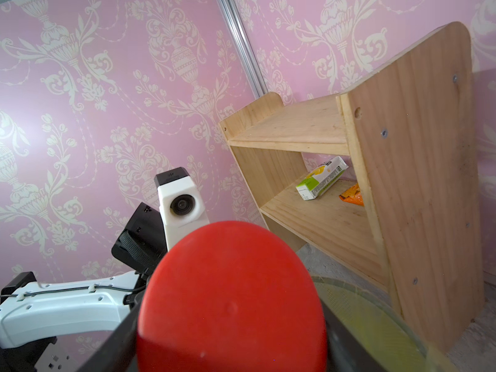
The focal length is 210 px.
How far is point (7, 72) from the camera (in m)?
0.511
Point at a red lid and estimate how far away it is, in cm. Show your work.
Position in the image: (232, 309)
Opposite edges: (144, 296), (317, 296)
Apparent size = 317 - 144 = 173 px
Real size ~ 6.0 cm
Depth = focal length * real size / apparent size = 210 * 6.0 / 173 = 7.3 cm
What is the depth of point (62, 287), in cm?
29.8
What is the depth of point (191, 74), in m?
0.673
